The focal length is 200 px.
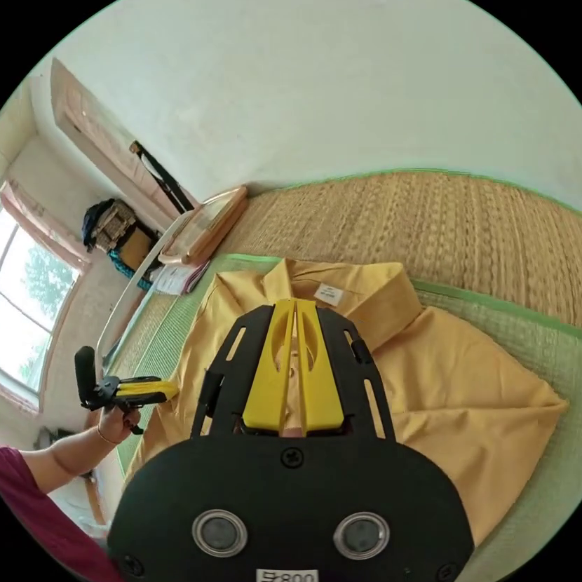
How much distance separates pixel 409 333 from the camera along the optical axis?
0.194 meters

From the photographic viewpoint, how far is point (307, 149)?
1.439 feet

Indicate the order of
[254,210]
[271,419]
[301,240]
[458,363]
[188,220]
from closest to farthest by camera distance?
1. [271,419]
2. [458,363]
3. [301,240]
4. [254,210]
5. [188,220]

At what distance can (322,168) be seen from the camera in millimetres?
471

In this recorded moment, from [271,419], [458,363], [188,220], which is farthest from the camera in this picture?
[188,220]

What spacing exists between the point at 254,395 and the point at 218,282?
398 millimetres

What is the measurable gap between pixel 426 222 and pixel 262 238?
1.213 feet

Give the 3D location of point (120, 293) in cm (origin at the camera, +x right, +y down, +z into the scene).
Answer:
(-255.8, -1.4, 228.9)

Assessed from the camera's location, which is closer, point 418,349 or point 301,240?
point 418,349

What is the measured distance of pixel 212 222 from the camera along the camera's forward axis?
22.08 inches

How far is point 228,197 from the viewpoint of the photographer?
68.3 centimetres

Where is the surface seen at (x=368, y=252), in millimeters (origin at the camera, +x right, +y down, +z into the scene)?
(125, -64, 301)

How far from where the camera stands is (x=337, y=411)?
0.191 feet

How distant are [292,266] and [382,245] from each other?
0.161m

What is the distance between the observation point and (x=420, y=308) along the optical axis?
197mm

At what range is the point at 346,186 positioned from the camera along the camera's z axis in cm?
42.4

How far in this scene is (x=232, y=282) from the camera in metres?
0.401

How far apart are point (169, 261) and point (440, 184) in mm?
804

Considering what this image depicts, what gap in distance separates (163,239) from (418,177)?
1021 millimetres

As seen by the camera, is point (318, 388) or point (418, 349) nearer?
point (318, 388)

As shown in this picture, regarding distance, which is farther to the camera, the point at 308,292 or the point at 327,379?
the point at 308,292

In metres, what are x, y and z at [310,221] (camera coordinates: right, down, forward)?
(0.044, -0.153, 0.420)

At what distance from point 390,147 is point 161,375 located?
30.38 inches
